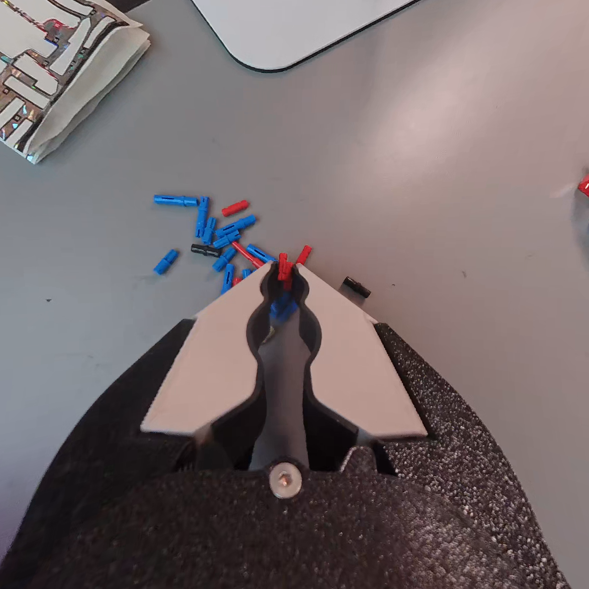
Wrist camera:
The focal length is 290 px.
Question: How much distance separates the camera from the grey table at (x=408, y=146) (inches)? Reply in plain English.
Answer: From the lens, the grey table at (x=408, y=146) is about 7.2 inches away.

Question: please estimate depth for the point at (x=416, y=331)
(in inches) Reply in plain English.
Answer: From the lens, the point at (x=416, y=331) is about 6.5 inches away.

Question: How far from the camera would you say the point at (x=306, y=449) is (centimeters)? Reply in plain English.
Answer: From the viewpoint of this photo, the point at (x=306, y=449) is 14.9 centimeters away.

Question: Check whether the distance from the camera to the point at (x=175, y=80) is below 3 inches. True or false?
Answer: false

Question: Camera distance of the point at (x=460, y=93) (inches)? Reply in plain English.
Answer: The point at (x=460, y=93) is at a depth of 7.6 inches.

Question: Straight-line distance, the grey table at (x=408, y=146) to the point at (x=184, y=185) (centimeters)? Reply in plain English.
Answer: From the grey table at (x=408, y=146) to the point at (x=184, y=185) it is 14.0 centimeters.

